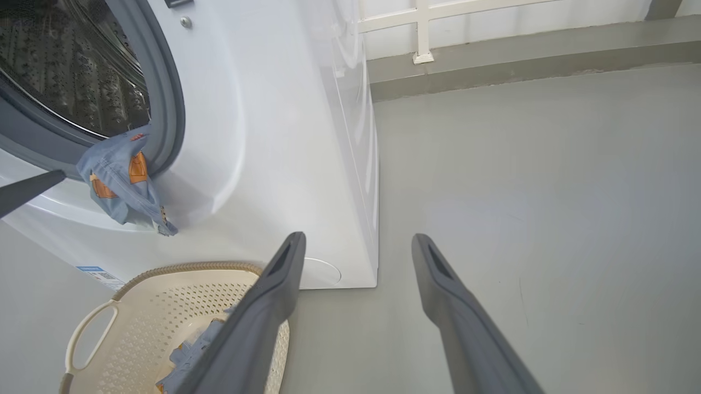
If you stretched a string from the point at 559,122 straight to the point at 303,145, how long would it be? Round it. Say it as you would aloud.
Seventy-four centimetres.
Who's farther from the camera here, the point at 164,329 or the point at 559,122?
The point at 559,122.
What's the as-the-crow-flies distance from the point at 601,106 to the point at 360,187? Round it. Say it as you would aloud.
Seventy-nine centimetres.
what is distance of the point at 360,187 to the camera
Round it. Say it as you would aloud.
Thirty-three centimetres.
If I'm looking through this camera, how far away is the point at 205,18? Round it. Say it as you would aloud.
Twenty centimetres.
